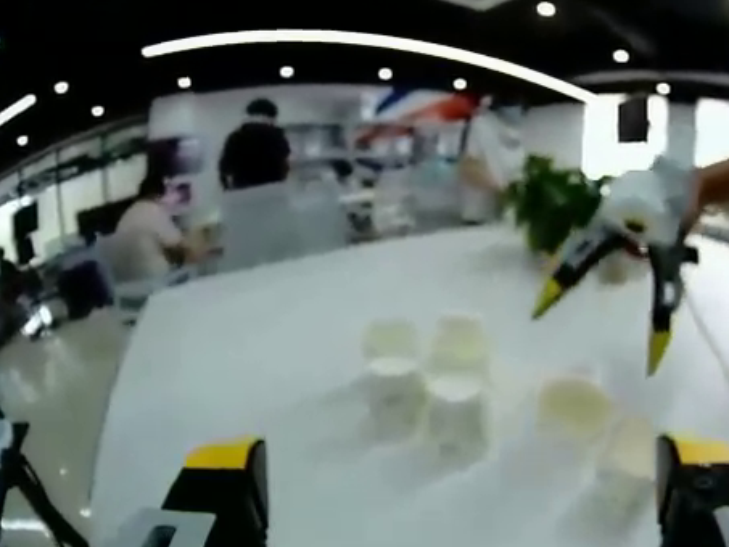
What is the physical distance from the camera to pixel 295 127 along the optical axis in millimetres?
4749

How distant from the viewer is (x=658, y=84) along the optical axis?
3070 millimetres

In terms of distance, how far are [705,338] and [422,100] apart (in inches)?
231.47

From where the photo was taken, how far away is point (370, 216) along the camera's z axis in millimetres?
2833

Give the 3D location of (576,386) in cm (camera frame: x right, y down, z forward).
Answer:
(27.4, 15.0, 37.0)

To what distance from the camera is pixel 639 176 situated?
8.38 inches

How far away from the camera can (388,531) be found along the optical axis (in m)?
0.233

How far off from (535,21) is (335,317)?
4.200m

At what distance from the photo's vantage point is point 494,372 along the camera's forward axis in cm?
43.5

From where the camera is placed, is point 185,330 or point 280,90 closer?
point 185,330

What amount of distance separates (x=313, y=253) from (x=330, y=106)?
444.0cm

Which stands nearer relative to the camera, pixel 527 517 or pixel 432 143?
pixel 527 517

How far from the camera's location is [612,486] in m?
0.174

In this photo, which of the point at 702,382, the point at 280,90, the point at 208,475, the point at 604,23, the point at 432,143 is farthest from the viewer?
the point at 432,143

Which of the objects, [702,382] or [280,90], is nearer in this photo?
[702,382]

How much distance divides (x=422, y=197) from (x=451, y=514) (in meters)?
2.882

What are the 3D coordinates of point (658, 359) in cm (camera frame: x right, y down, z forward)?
(27.0, 7.9, 22.5)

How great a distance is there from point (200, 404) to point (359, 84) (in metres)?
5.533

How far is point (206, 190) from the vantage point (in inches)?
112.79

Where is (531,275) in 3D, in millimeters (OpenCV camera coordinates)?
(423, 3, 799)

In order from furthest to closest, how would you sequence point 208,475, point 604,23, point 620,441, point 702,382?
point 604,23
point 702,382
point 620,441
point 208,475

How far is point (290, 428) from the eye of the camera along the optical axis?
0.377m

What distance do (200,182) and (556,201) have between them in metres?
2.939
